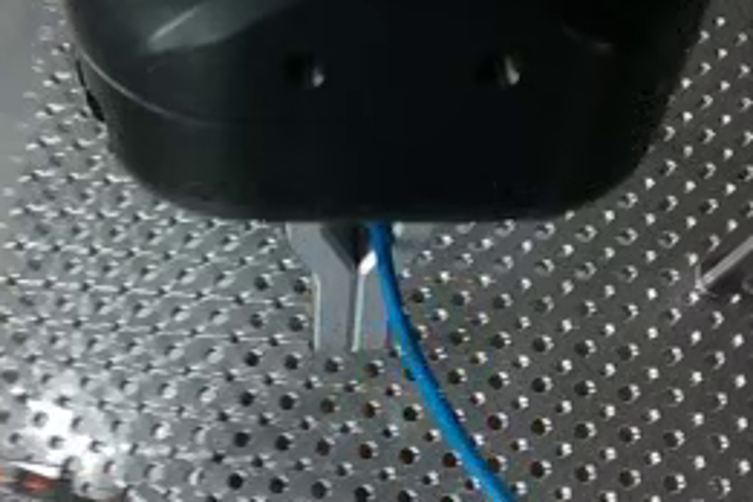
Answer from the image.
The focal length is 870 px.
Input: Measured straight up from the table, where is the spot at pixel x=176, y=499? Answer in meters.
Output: It's 0.00 m up.
